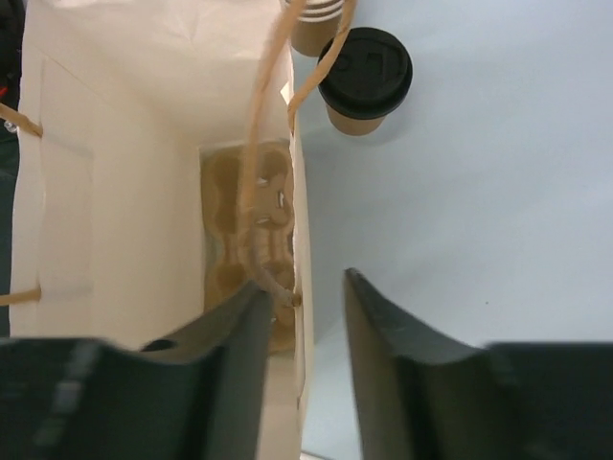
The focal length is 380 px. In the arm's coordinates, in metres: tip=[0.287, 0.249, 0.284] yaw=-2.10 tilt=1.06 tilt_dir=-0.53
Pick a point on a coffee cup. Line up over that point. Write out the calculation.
Coffee cup: at (367, 83)
Going straight down, the gripper lands at: (308, 287)
Gap right in the picture ≈ 0.055 m
Gap up in the picture ≈ 0.177 m
Picture right, in the arm's axes = (cos(yaw), sin(yaw)) = (cos(-2.10), sin(-2.10)) = (-0.505, -0.863)
Picture up, in the arm's axes = (-sin(yaw), cos(yaw)) = (0.863, -0.505)
Move = gap right · picture right + gap up · picture up = 0.055 · (-0.505, -0.863) + 0.177 · (0.863, -0.505) = (0.125, -0.137) m
Goal = tip + move = (0.287, 0.249) + (0.125, -0.137) = (0.412, 0.112) m
Length of the move = √(0.125² + (-0.137)²) = 0.185 m
Lined up before moving (within 0.02 m)? 0.185 ≥ 0.02, so no
